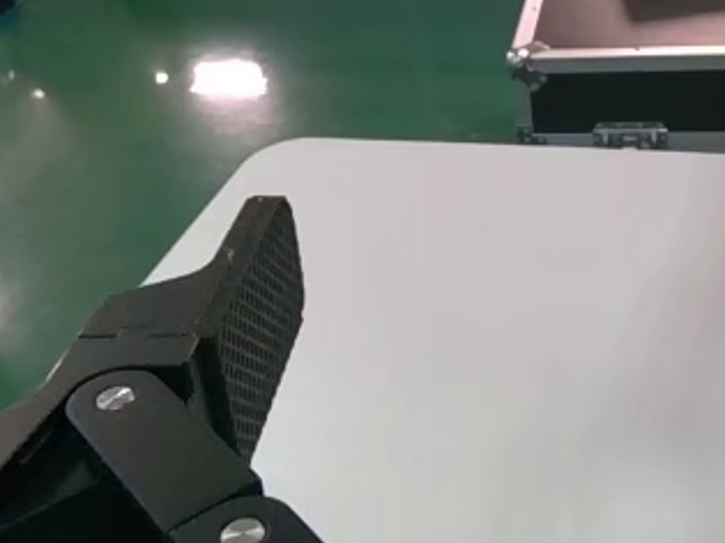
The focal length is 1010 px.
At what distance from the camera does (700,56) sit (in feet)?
4.95

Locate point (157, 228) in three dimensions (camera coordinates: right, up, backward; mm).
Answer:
(-447, 101, -2381)

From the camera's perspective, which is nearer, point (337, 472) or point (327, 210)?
point (337, 472)

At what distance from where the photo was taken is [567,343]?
646mm

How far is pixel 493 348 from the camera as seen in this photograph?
657 mm

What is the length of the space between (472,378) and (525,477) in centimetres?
8.7

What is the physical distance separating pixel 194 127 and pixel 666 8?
56.77 inches

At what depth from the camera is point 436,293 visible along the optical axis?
710 mm

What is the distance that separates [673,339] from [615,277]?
75 mm

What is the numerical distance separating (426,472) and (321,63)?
245.3cm

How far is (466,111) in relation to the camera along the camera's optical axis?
8.563ft

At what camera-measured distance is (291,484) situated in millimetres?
603

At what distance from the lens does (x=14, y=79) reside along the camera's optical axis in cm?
308.4

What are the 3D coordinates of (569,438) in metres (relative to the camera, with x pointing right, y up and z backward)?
(0.122, -0.097, -0.584)

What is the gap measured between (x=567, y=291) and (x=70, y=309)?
167.4 centimetres

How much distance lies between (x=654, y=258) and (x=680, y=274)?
2.4 cm

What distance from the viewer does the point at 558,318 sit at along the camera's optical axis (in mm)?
666

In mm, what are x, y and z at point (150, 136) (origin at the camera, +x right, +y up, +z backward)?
(-534, 354, -2717)

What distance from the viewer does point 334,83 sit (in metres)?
2.82
